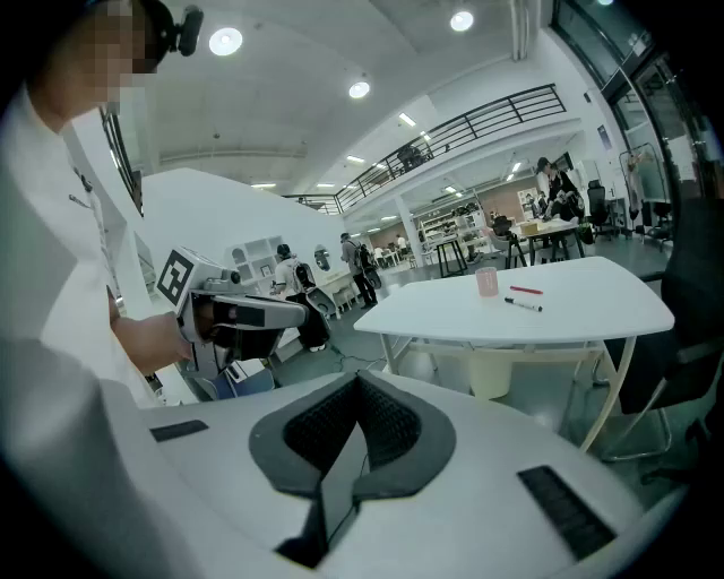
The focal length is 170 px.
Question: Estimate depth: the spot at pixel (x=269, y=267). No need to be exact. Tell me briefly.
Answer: The z-distance from the camera to the spot at pixel (x=269, y=267) is 9 feet.

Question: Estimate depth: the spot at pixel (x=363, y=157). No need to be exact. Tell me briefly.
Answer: The z-distance from the camera to the spot at pixel (x=363, y=157) is 17 feet.

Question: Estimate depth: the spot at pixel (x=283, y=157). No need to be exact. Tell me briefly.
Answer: The z-distance from the camera to the spot at pixel (x=283, y=157) is 15 feet.

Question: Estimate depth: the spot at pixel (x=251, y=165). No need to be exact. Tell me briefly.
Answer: The z-distance from the camera to the spot at pixel (x=251, y=165) is 14 feet.

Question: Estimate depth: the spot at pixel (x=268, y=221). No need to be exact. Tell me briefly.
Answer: The z-distance from the camera to the spot at pixel (x=268, y=221) is 9 feet.

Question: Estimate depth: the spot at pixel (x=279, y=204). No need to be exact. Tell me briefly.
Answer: The z-distance from the camera to the spot at pixel (x=279, y=204) is 10 feet.

